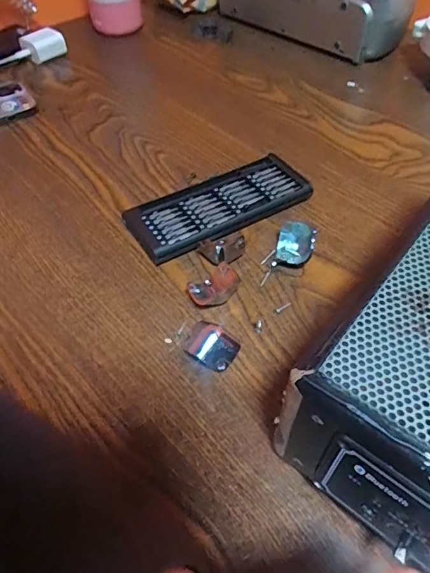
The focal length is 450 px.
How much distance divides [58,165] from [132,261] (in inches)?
7.07

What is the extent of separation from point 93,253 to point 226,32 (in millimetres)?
371

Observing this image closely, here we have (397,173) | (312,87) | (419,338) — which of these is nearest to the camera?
(419,338)

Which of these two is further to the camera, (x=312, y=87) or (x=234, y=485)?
(x=312, y=87)

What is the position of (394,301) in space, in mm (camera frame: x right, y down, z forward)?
(82, 7, 205)

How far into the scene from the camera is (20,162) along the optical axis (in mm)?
473

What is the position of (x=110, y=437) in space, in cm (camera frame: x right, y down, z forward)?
(-6.3, 9.1, 26.9)

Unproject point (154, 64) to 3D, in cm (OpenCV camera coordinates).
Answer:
(-7.0, -25.5, 51.0)

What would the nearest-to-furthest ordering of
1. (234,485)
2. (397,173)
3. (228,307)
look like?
(234,485) → (228,307) → (397,173)

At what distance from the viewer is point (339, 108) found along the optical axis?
0.47 meters

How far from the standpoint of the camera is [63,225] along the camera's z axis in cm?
38.8

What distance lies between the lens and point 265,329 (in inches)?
12.24

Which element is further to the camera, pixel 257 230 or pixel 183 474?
pixel 257 230

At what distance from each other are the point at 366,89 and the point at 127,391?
424mm

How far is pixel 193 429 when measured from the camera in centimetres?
26.8

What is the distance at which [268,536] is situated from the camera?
0.23 metres

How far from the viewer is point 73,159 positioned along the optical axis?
45.7cm

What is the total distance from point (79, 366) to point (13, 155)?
281 millimetres

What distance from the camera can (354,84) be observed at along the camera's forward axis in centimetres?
49.9

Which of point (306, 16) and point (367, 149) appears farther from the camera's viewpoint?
point (306, 16)

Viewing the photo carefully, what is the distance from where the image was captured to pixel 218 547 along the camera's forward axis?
231 millimetres

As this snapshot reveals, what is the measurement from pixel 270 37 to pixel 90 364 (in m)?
0.48

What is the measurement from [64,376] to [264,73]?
0.41m
